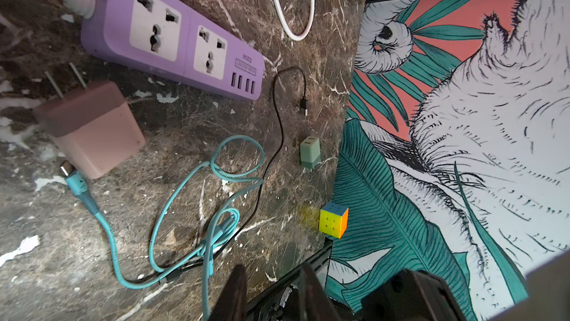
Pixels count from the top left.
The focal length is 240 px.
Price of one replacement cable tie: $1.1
[request] Which way, and how far, should the hand shift sideways to be centered on the small green adapter at 309,152? Report lengths in centimeters. A rough figure will do. Spell it out.
[reply] right by seven centimetres
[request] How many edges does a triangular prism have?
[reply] Nine edges
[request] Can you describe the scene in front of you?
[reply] I see a dark, marbled surface with a purple power strip, a pink charger with a teal cable plugged into it, a thin black cable, a small green block-like item and a colourful puzzle cube. Beyond it is a bold mural-like picture of a white bird and a furry white animal among green leaves on a coral background. My dark gripper is at the bottom of the view.
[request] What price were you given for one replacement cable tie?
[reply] One replacement cable tie costs $1.1.
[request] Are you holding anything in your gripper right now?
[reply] No, my gripper looks empty.
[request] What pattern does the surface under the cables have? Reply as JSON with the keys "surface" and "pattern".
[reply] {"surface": "dark brownish-grey", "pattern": "marbled with pale veins and patches"}
